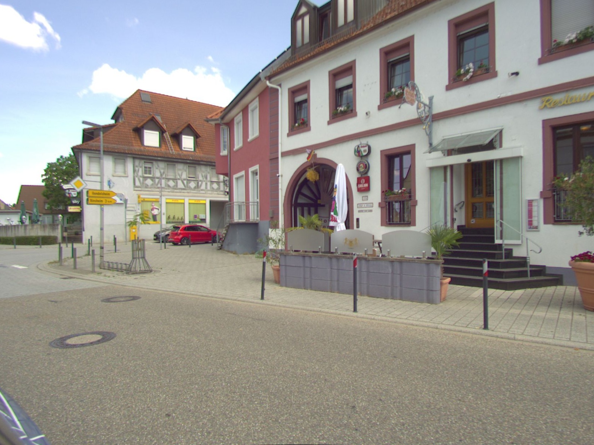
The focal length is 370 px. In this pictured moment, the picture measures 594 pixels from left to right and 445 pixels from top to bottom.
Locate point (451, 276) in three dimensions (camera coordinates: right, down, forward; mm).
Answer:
(3061, 1035, 7311)

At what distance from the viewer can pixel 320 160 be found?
1416 centimetres

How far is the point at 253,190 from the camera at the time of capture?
18885 mm

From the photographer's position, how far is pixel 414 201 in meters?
12.9

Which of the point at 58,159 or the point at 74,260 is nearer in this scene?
the point at 74,260

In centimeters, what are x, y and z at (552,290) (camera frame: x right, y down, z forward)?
(543, 141, 781)

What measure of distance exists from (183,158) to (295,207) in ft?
72.1

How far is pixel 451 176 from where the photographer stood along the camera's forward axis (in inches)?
414

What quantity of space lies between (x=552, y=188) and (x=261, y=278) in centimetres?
753

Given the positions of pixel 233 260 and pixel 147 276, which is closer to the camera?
pixel 147 276

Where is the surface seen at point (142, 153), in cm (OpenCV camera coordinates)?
(-1342, -583, 3233)

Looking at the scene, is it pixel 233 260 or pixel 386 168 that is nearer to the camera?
pixel 386 168

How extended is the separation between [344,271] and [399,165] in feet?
17.2

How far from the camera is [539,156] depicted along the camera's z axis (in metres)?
8.97

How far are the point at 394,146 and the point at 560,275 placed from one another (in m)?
5.69

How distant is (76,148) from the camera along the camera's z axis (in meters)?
29.1

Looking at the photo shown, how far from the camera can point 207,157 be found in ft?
119

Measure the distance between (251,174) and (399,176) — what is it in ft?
29.7

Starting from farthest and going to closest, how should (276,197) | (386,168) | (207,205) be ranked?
(207,205) > (276,197) > (386,168)

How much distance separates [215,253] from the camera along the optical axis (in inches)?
718

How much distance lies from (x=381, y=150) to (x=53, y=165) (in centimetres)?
7455

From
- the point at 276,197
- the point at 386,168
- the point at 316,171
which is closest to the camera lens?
the point at 386,168

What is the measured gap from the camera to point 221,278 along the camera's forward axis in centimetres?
1020
